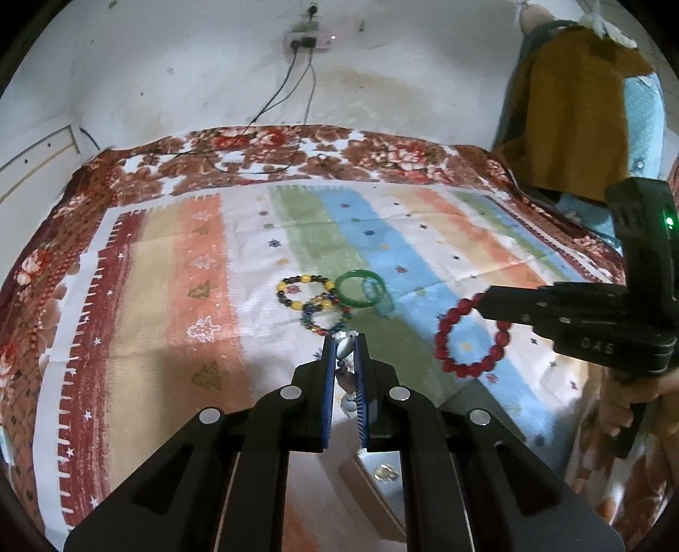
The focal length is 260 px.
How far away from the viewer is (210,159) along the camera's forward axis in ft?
2.170

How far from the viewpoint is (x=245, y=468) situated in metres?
0.046

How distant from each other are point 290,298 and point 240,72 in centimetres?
89.2

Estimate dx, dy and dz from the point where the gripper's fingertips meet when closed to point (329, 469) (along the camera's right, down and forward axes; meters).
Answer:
(-0.013, 0.138, 0.061)

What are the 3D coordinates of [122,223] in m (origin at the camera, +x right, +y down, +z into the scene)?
(-0.484, -0.124, 0.407)

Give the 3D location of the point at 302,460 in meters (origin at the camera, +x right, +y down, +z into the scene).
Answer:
(-0.037, 0.163, 0.194)

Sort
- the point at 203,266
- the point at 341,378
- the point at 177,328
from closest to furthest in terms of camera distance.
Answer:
the point at 341,378 → the point at 177,328 → the point at 203,266

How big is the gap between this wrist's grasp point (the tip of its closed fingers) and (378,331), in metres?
0.211

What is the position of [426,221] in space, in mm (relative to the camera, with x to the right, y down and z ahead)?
(200, -142, 599)

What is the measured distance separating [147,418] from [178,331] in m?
0.118

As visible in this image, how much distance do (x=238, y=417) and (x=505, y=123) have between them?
1734 mm

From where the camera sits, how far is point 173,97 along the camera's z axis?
2.042 feet

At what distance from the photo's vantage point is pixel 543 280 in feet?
1.680

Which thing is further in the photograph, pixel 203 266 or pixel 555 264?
pixel 555 264

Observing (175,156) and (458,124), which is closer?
(175,156)

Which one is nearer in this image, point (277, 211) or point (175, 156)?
point (277, 211)

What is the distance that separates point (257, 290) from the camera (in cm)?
35.0

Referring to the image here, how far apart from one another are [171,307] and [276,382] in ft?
0.593

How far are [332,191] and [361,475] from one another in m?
0.617

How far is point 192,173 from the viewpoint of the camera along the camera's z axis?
0.599 meters

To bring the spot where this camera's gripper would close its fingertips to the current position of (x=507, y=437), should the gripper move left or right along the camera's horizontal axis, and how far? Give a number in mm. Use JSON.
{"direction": "right", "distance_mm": 46}

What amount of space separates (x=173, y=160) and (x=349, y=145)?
2.049 feet

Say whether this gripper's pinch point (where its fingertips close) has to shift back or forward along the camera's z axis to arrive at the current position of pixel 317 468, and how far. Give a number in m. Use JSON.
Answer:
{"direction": "forward", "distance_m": 0.060}

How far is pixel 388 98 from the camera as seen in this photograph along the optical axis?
3.028 feet

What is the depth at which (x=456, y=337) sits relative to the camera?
13.52 inches

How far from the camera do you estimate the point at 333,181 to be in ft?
2.277

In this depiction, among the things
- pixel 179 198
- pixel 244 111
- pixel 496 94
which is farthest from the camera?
pixel 496 94
